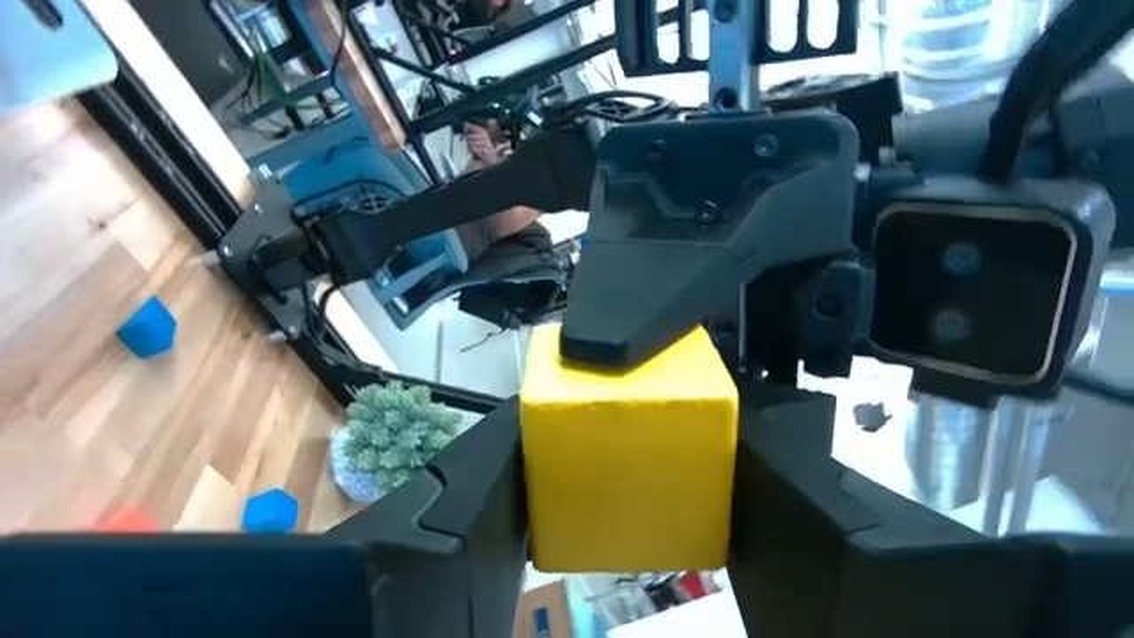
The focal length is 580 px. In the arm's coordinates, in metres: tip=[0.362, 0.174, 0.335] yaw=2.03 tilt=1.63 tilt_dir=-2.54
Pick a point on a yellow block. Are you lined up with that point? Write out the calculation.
Yellow block: at (631, 451)
Where the gripper would land if lowered vertically: left of the image
Gap right in the image: about -0.005 m (measured in the arm's xy plane; from this camera angle, the point appears right of the landing spot)
Gap up in the image: about -0.026 m
Image right, in the arm's axes = (cos(yaw), sin(yaw)) = (cos(2.03), sin(2.03)) = (-0.443, 0.896)
Image up, in the arm's axes = (-sin(yaw), cos(yaw)) = (-0.896, -0.443)
Move = gap right * image right + gap up * image up = -0.005 * (-0.443, 0.896) + (-0.026) * (-0.896, -0.443) = (0.026, 0.007) m
Goal = tip + move = (0.362, 0.174) + (0.026, 0.007) = (0.388, 0.181) m
Distance to move = sqrt(0.026^2 + 0.007^2) = 0.027 m
Lined up (within 0.02 m)? 0.027 >= 0.02, so no
